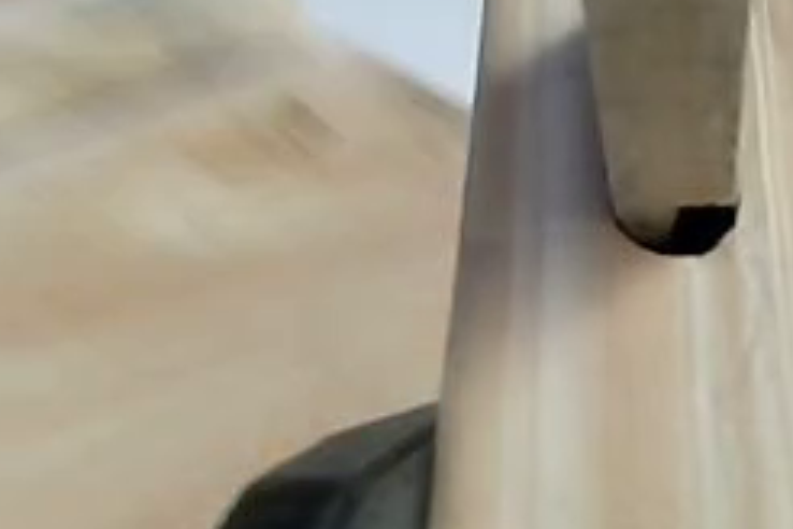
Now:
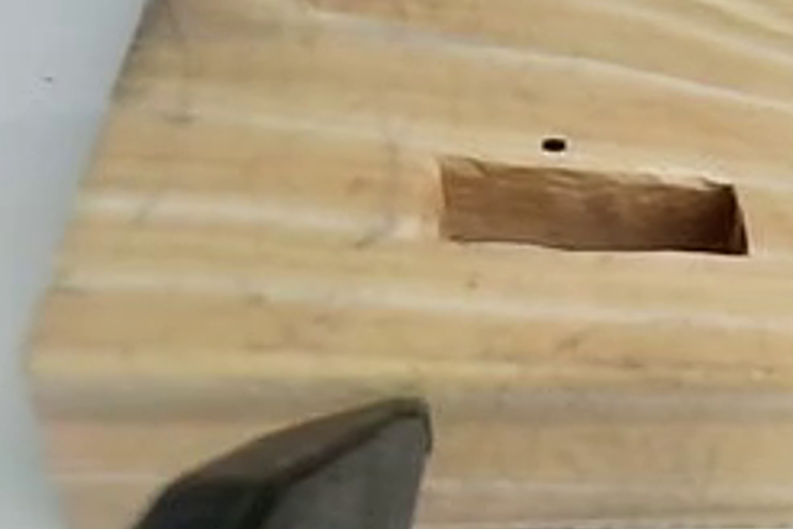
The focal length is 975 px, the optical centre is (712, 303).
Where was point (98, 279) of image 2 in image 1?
out of view
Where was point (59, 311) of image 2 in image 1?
out of view
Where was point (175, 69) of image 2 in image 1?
out of view
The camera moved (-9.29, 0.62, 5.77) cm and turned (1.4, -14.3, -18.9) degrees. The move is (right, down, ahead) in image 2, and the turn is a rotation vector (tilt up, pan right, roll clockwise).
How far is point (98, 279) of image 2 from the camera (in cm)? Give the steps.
Match in image 1: out of view, so can't triangulate
Depth ≈ 9.8 cm
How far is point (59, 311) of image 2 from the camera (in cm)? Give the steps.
Match in image 1: out of view, so can't triangulate
Depth ≈ 9.5 cm
